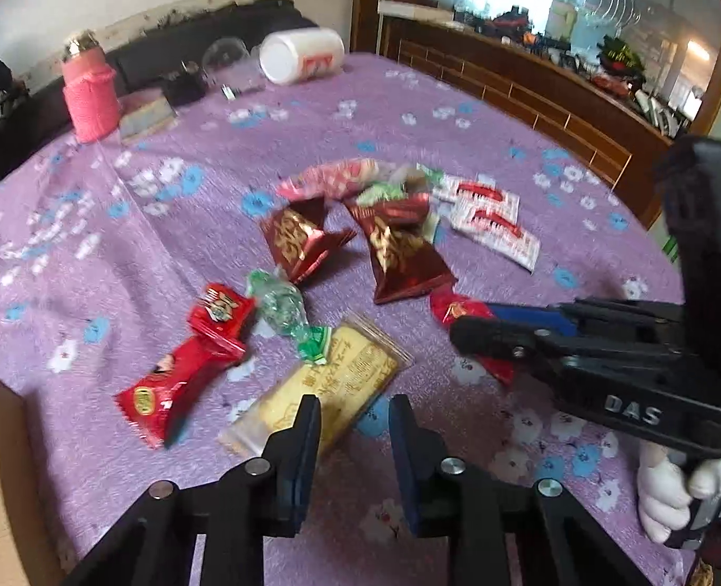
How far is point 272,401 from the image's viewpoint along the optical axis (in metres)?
0.140

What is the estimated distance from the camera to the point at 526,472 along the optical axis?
5.04 inches

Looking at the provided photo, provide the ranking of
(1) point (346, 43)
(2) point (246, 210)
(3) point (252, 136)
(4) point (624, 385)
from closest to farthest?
(4) point (624, 385)
(2) point (246, 210)
(3) point (252, 136)
(1) point (346, 43)

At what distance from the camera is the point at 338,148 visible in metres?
0.282

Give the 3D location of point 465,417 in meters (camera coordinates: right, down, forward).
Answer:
(0.052, 0.061, 0.146)

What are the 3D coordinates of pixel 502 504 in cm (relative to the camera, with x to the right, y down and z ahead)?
(3.4, 4.9, 5.9)

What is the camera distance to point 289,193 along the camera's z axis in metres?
0.215

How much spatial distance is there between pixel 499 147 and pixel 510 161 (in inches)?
1.12

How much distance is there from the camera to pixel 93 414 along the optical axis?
12.3 cm

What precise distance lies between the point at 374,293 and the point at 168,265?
0.437 feet

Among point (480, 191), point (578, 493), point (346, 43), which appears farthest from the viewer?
point (346, 43)

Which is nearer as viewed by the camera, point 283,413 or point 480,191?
point 283,413

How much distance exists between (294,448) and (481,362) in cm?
11.6

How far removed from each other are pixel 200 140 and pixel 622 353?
38.4 cm

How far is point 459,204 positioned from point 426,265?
0.082 metres

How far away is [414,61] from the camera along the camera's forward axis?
3.403ft

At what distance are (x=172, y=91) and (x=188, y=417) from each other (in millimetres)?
464

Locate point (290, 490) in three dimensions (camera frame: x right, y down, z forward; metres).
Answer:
(-0.017, 0.048, 0.068)

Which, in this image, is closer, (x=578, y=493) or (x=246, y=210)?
(x=578, y=493)

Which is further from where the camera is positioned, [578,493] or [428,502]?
[578,493]

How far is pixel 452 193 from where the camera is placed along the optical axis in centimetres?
24.8

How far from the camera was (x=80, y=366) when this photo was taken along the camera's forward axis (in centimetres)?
13.7

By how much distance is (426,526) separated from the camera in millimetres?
59
